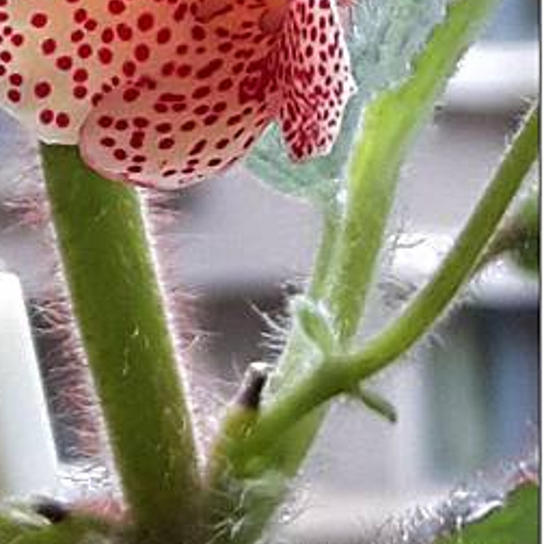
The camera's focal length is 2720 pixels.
> Give me the range from the camera to the hairy stem @ <124, 340>.
approximately 21.2 cm
> How far is the red spotted petal @ <78, 22> to the white flower with red spot @ <160, 11>?
approximately 0.6 cm
> The red spotted petal @ <78, 22>: more than 9 cm from the lens or not?
yep
> Looking at this photo, what's the depth of the white flower with red spot @ <160, 11>?
approximately 19.4 cm
> Measure the straight-line distance from pixel <327, 96> to the hairy stem @ <124, 340>.
approximately 3.2 cm
> What depth would a depth sensor at the camera report for pixel <404, 18>?
approximately 22.2 cm
> How far is pixel <257, 404> from me, looking through this camera?
approximately 21.0 cm
> Estimate depth: pixel <327, 96>.
approximately 19.2 cm
